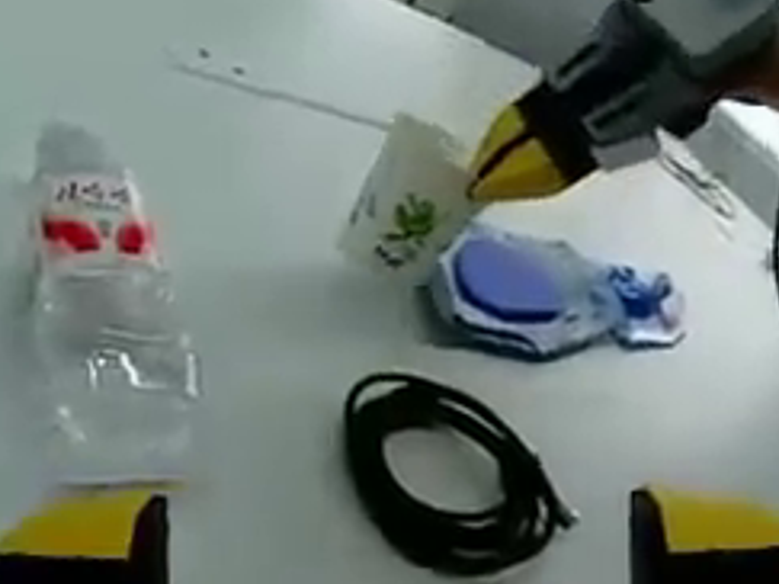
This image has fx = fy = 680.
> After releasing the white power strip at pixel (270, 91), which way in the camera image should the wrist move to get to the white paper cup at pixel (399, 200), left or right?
right
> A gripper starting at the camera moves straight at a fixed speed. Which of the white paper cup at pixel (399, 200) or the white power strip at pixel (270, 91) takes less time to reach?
the white paper cup
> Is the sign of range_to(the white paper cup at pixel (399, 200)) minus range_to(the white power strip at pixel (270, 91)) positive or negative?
negative
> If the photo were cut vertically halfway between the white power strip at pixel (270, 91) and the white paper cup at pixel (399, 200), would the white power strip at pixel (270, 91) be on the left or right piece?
left
